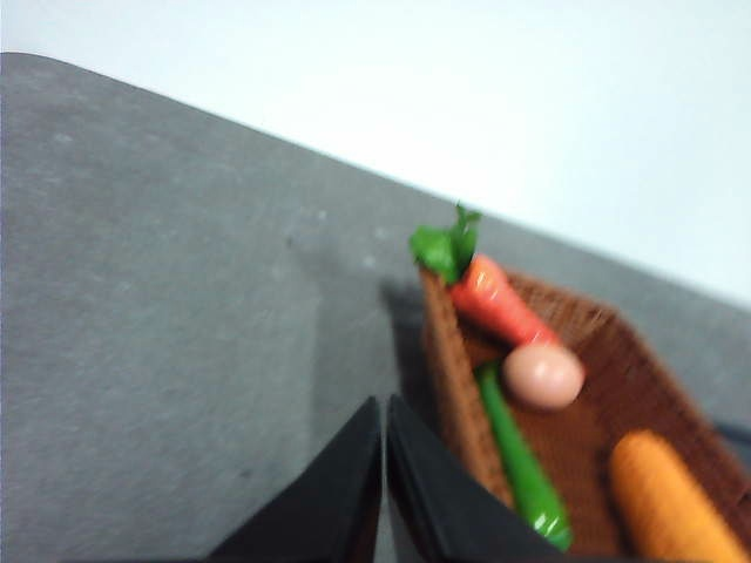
The side-to-side move that centers the gripper on the red-orange carrot at (499, 299) is 8.5 centimeters right.
Getting the TCP in line with the long green vegetable at (522, 463) takes 7.1 centimeters right and 11.7 centimeters down.
Along the tool axis, the brown wicker basket at (444, 364) sits beyond the tool tip by 16.6 centimeters.
The gap between the jaw tips and the corn at (669, 499) is about 25.2 centimeters.
Horizontally, the brown wicker basket at (444, 364) is offset from the gripper to the right.
